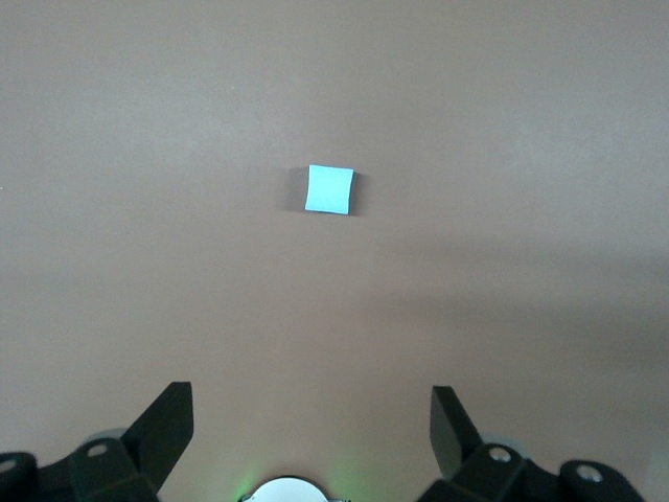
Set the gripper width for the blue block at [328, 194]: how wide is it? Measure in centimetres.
5.7
